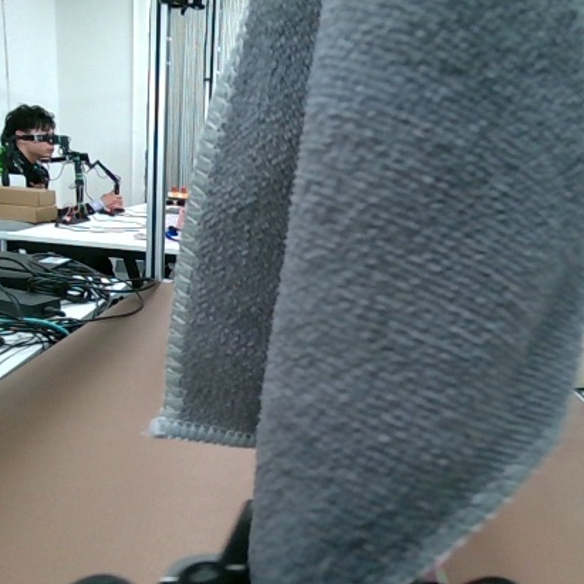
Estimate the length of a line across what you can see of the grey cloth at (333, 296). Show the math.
True size ≈ 10.3 cm
Endpoints: (178, 271), (579, 336)
Size in the image = √((579 − 178)² + (336 − 271)²) = 406 px
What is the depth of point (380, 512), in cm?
10.4
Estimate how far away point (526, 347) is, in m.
0.11
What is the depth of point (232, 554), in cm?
12.8
